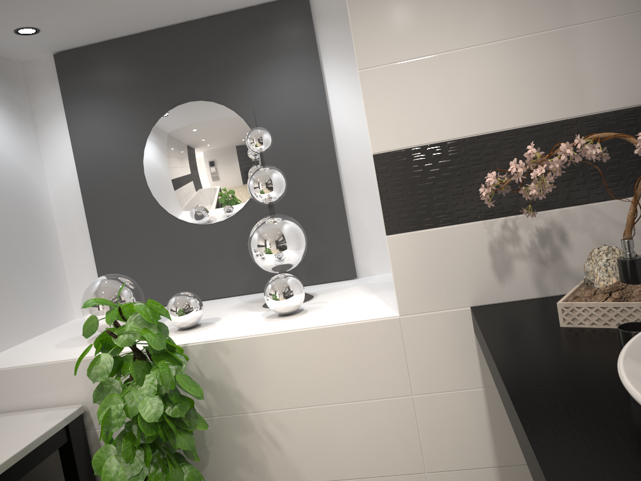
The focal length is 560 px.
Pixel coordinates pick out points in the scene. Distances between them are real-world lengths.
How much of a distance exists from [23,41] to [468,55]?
2.09 metres

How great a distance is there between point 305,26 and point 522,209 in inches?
57.9

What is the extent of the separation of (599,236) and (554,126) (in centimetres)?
38

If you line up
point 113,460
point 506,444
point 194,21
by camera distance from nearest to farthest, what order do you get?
point 113,460
point 506,444
point 194,21

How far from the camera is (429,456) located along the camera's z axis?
6.50 feet

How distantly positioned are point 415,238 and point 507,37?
0.71m

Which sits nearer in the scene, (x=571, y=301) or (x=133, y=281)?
(x=571, y=301)

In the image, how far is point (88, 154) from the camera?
2.92 meters

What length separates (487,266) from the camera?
187cm

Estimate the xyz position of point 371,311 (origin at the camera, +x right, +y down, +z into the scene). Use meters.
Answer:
(0.19, 0.26, 2.06)

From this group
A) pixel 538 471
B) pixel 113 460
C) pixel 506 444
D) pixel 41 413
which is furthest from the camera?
pixel 41 413

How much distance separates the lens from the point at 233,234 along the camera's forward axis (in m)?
2.85

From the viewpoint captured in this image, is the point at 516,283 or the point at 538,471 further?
the point at 516,283

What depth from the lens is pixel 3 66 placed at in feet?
9.17

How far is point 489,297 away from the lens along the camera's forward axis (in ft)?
6.18

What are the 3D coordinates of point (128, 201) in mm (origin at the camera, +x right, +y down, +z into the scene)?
(-997, -202, 2920)

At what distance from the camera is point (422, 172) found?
187 cm

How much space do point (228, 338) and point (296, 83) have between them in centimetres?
131

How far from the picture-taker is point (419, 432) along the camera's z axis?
1.98 metres

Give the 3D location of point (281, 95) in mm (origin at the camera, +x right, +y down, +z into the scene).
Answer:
(-189, -708, 2727)

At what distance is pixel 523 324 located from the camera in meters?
1.61

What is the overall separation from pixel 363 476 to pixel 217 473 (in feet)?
1.78
